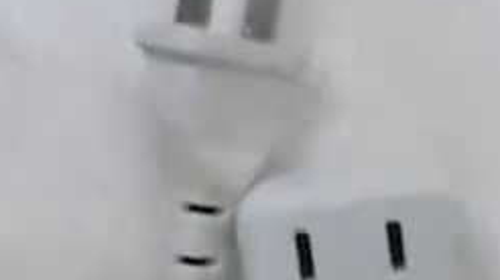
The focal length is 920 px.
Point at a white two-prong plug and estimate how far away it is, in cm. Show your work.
Pixel: (224, 88)
Edges: (156, 123), (295, 107)
Size in pixels = √((295 − 156)² + (123 − 107)²) = 140 px
True size ≈ 2.2 cm
Depth = focal length × true size / size in pixels = 920 × 2.2 / 140 = 14.5 cm
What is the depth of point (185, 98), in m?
0.139
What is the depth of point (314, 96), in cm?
14.2
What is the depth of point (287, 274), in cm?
12.7
